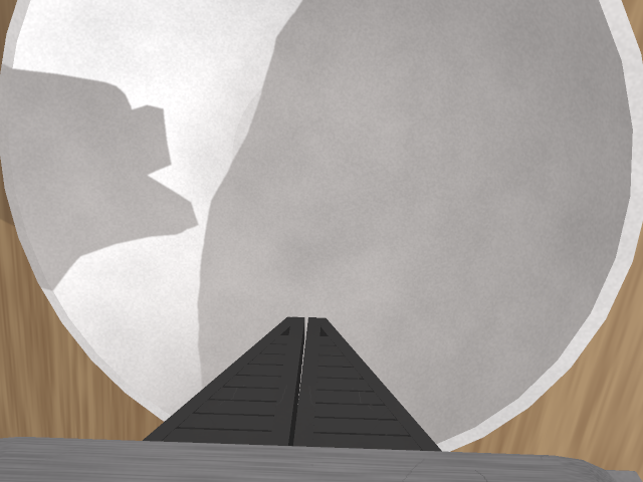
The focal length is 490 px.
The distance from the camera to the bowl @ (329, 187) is 14.8 cm.
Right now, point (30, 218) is 7.6 cm from the gripper tips.
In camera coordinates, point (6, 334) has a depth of 20.2 cm.
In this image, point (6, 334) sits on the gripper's left.
